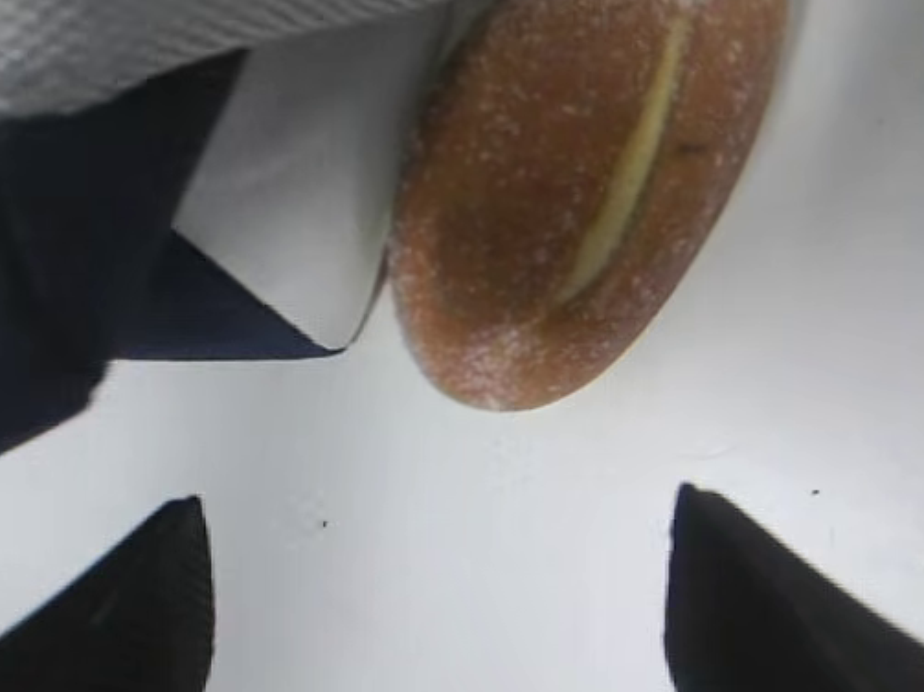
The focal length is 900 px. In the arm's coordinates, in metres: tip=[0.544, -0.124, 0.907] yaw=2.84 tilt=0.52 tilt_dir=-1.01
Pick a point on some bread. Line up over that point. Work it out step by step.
Bread: at (588, 166)
Spot straight below the gripper: (615, 423)
Error right in the picture: about 0.005 m, after correcting for the viewing angle (in raw pixels, the point is left of the landing spot)
Error up in the picture: about 0.058 m
Picture right, in the arm's axes = (cos(yaw), sin(yaw)) = (cos(2.84), sin(2.84)) = (-0.955, 0.297)
Picture up, in the arm's axes = (-sin(yaw), cos(yaw)) = (-0.297, -0.955)
Move = error right * picture right + error up * picture up = 0.005 * (-0.955, 0.297) + 0.058 * (-0.297, -0.955) = (-0.022, -0.054) m
Target = tip + move = (0.544, -0.124) + (-0.022, -0.054) = (0.522, -0.178) m
Distance to move = sqrt((-0.022)^2 + (-0.054)^2) = 0.058 m
Already lined up (within 0.02 m)? 0.058 >= 0.02, so no
